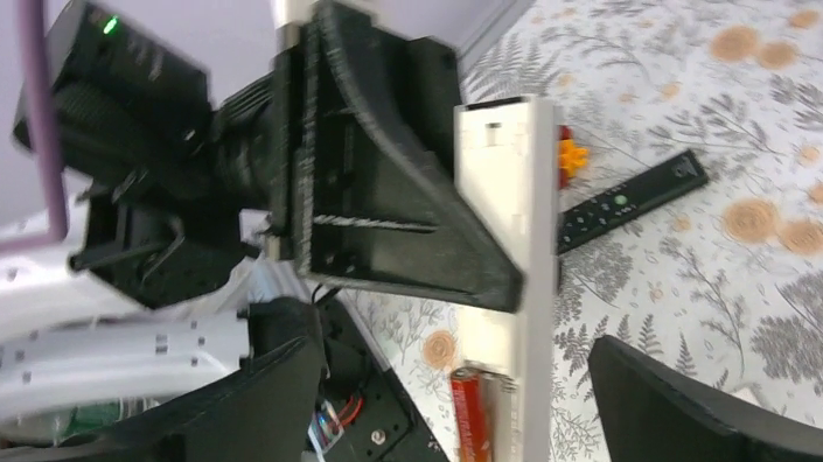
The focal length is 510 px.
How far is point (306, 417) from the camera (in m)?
0.14
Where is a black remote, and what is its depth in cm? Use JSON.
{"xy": [676, 175], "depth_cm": 44.0}
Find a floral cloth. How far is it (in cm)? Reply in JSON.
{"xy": [769, 282], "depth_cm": 38.9}
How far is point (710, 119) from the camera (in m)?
0.46
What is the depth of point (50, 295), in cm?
28.0
